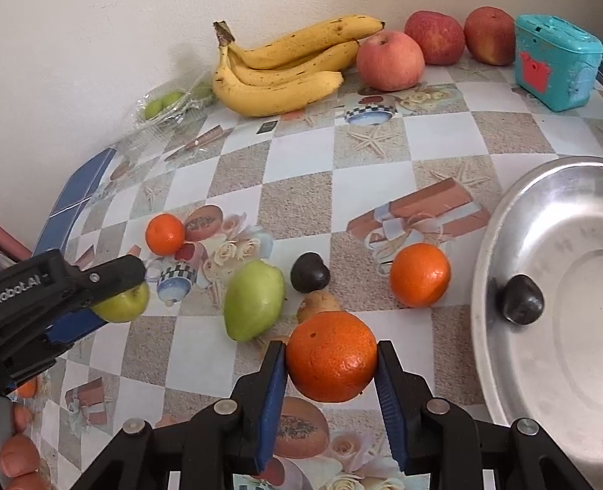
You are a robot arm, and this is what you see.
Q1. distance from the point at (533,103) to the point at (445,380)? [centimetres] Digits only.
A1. 27.8

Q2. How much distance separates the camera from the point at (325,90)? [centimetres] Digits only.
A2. 29.7

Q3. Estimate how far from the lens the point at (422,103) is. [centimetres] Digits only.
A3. 26.1

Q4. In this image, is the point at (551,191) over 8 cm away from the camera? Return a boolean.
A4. True

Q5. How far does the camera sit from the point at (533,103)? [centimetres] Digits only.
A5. 21.8

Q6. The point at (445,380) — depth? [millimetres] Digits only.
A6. 144

